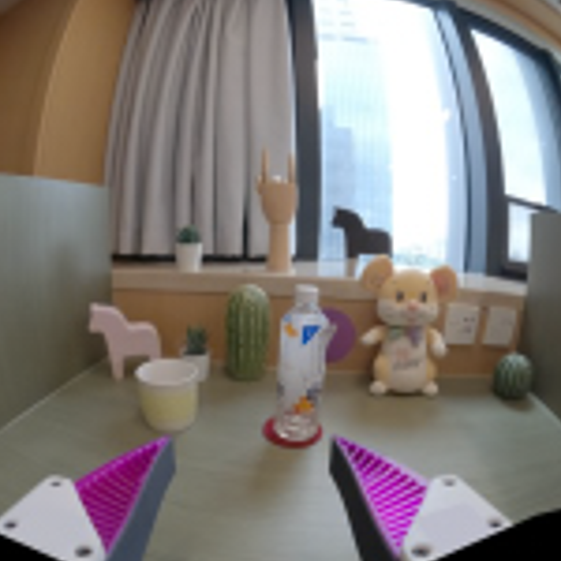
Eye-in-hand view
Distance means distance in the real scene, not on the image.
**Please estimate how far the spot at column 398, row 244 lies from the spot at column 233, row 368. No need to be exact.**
Roughly 0.92 m

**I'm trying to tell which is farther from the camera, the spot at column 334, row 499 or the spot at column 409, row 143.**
The spot at column 409, row 143

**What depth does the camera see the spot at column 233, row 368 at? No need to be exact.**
Roughly 0.62 m

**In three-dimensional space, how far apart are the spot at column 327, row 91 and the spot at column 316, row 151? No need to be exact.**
Roughly 0.33 m

